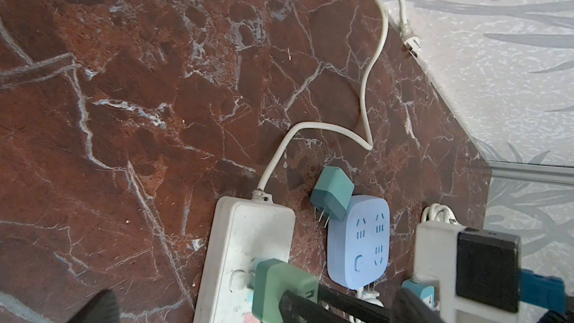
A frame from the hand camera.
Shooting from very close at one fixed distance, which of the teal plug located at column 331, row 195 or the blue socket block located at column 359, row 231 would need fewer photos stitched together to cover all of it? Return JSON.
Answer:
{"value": "the teal plug"}
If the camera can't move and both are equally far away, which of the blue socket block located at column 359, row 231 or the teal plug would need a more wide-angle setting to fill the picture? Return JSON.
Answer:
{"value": "the blue socket block"}
